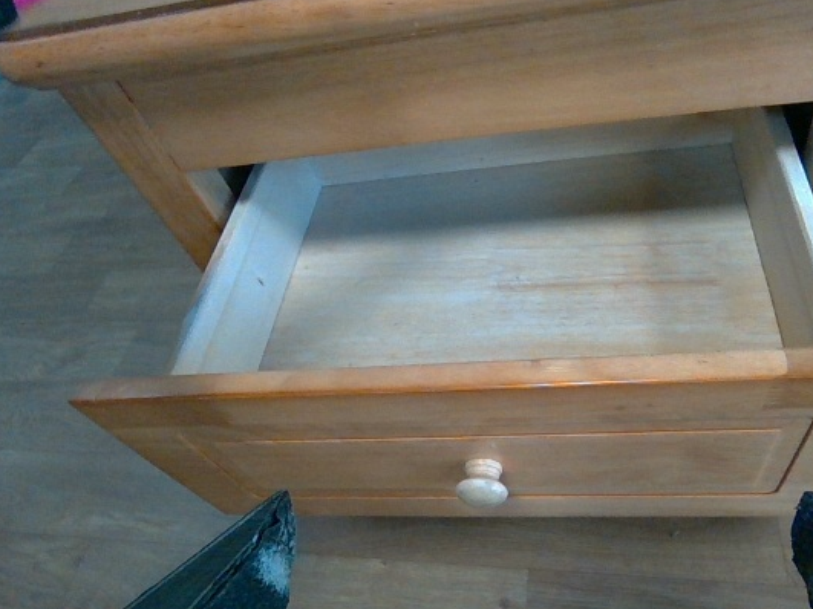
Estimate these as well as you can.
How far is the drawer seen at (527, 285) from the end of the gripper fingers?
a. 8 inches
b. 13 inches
b
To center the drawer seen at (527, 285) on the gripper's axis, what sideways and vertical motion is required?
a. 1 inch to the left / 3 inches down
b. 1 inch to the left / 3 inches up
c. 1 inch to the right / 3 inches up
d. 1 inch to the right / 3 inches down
d
